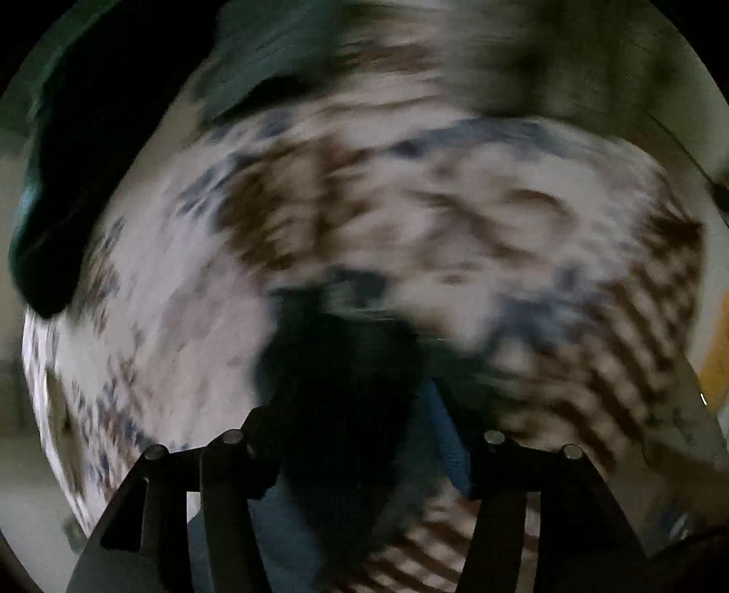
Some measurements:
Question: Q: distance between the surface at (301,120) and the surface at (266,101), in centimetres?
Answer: 8.5 centimetres.

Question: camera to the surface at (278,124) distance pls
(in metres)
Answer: 0.248 metres.

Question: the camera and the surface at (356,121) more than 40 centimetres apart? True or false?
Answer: False.

